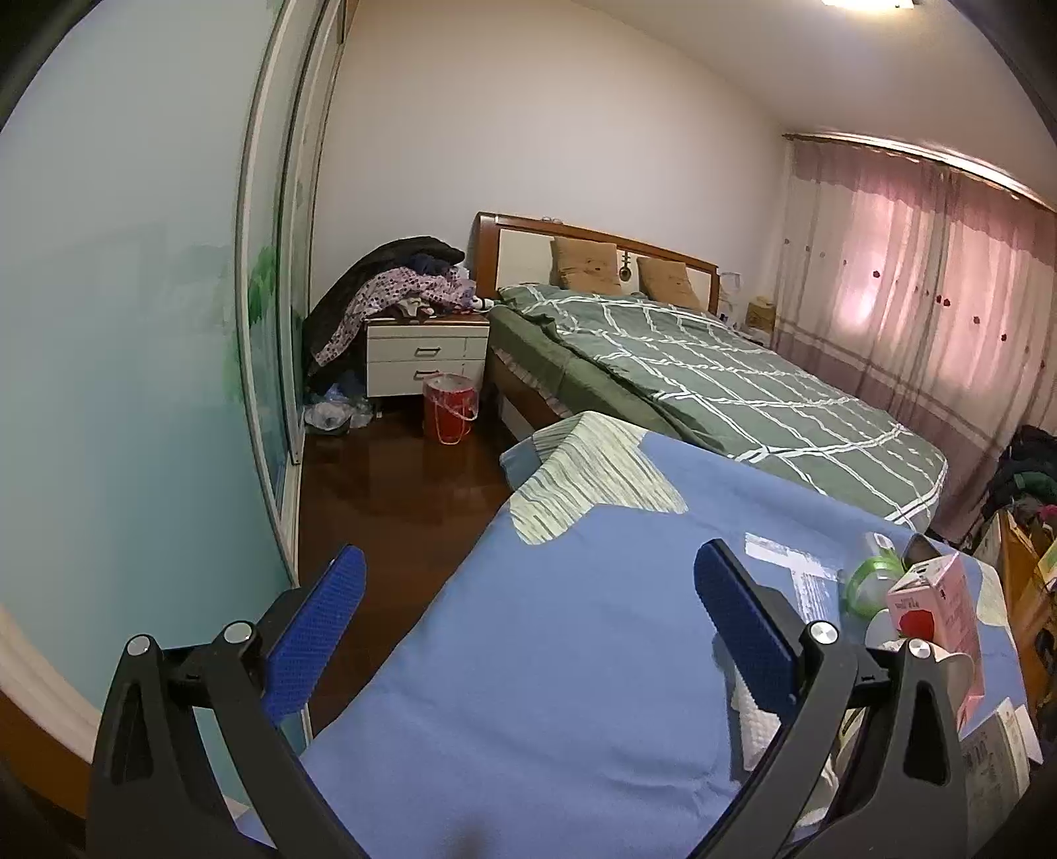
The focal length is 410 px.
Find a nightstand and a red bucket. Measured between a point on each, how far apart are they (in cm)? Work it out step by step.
Nightstand: pixel (423, 357), depth ≈ 180.1 cm
Red bucket: pixel (449, 410), depth ≈ 173.7 cm
Difference across the image ≈ 28.6 cm
Depth difference = 180.1 − 173.7 = 6.4 cm
Straight-line distance = √(difference across the image² + depth difference²) = √(28.6² + 6.4²) = 29.3 cm
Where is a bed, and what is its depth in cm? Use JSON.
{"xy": [726, 382], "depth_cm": 140.9}
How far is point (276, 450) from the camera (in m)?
1.157
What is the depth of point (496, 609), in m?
0.212
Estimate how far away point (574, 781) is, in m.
0.127
